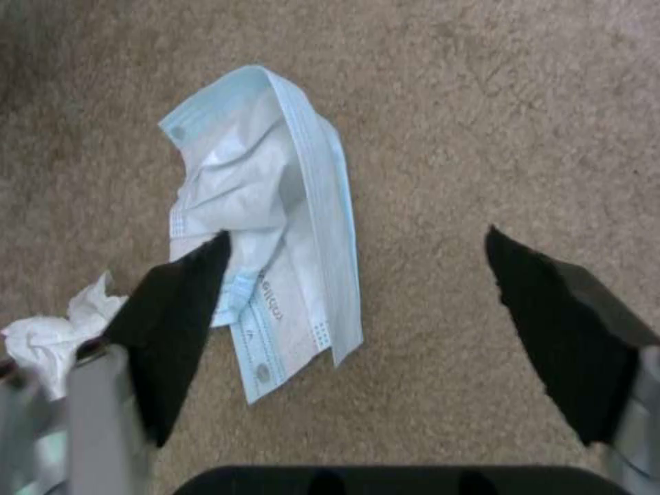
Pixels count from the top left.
How far is the white tissue at (49,337) from me, looking through this camera?
1) 0.13 metres 2) 0.28 metres
1
How far does the crumpled light-blue face mask at (268,205) lie from the point of view of this shot?
1) 0.02 metres 2) 0.08 metres 3) 0.04 metres 4) 0.16 metres
4
What's the z-distance of pixel (178,438) from the camera?
1) 0.31 metres 2) 0.17 metres
2
The white tissue at (49,337) from the crumpled light-blue face mask at (268,205), distance?
1) 0.07 metres 2) 0.10 metres 3) 0.04 metres
2
Estimate the true distance between pixel (178,438) and pixel (554,57).
1) 0.69 metres 2) 0.24 metres 3) 0.34 metres 4) 0.48 metres
2
Given 0.2 metres, is pixel (166,317) nearer the camera than that?
1) Yes 2) No
1
What's the difference between how far pixel (144,75) is and how far pixel (401,91) is from the camera?
1) 0.03 metres 2) 0.13 metres 3) 0.06 metres
1
Find the depth of pixel (554,57).
1) 0.97 metres 2) 0.30 metres 3) 0.16 metres 4) 0.54 metres
3
